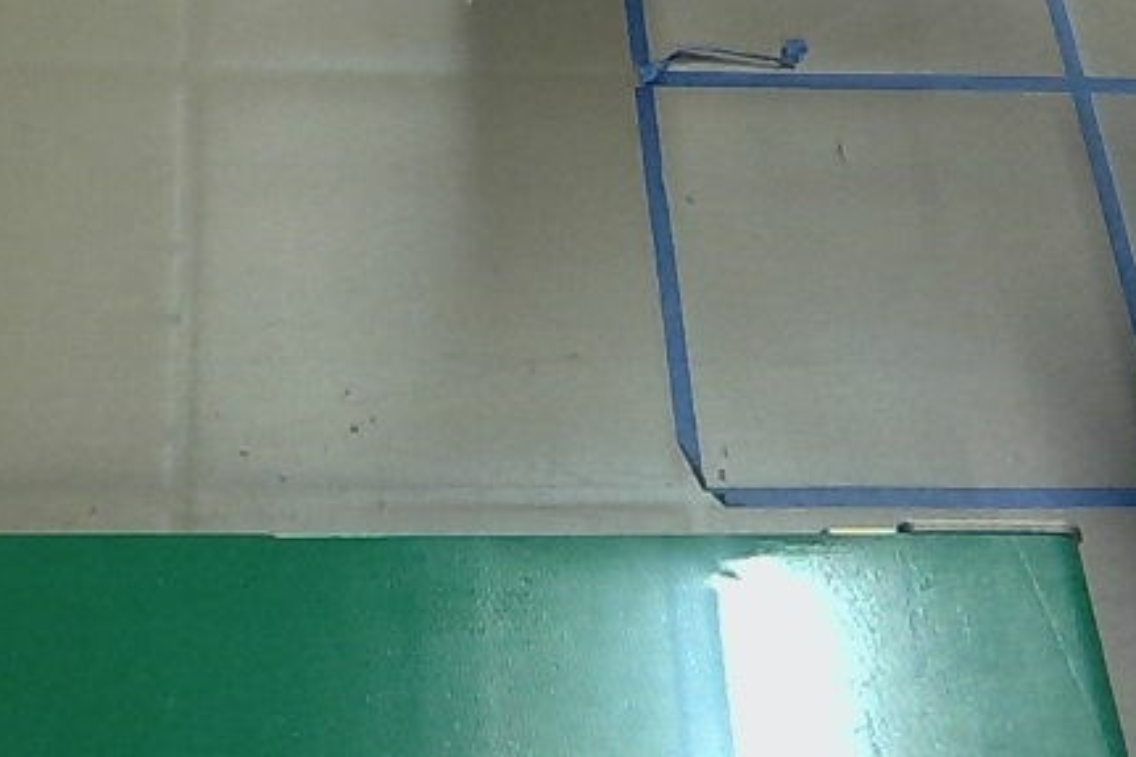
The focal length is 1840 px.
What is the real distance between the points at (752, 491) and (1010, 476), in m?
0.13
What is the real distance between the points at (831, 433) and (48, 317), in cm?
38.4
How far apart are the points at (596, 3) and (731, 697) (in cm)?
40.6
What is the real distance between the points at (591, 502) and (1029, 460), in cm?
21.7
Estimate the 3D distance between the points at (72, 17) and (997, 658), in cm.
55.7
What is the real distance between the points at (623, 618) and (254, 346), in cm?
23.1
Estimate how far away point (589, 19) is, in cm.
100.1
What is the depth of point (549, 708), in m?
0.74
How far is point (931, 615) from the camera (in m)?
0.77
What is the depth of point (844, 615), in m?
0.77
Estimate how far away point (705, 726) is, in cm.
74.5
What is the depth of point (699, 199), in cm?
95.0
